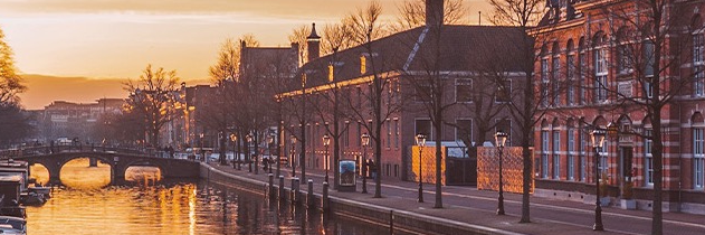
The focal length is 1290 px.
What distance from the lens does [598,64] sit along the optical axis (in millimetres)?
61995

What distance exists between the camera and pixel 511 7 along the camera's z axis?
53460 mm

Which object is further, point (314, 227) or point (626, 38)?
point (314, 227)

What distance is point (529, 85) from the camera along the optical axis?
53335 mm

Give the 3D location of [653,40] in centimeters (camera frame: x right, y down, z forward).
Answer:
(959, -245, 4143)

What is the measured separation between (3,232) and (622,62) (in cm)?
2299

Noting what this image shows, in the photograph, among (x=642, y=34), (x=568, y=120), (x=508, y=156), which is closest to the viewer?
(x=642, y=34)

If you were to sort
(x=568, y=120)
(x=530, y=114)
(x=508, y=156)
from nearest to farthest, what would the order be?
(x=530, y=114) → (x=568, y=120) → (x=508, y=156)

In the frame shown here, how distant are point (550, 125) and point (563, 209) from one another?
1046cm

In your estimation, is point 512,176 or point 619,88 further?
point 512,176

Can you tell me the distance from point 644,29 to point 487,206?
24.2 meters

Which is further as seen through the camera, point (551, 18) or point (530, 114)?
point (551, 18)

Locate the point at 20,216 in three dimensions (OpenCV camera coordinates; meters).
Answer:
(-17.04, 5.08, 65.82)

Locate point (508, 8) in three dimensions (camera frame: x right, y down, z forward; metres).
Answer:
(6.48, -4.52, 53.55)

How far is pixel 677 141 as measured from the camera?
2177 inches

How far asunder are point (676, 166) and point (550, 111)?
1321cm

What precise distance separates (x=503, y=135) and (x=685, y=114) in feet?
26.4

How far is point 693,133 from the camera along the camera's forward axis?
54.2 meters

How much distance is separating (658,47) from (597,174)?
8428 millimetres

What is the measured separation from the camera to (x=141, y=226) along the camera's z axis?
6861 centimetres

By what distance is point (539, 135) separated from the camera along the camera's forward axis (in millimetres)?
71157

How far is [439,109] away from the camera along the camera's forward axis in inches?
2519

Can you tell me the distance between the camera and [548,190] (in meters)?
70.2
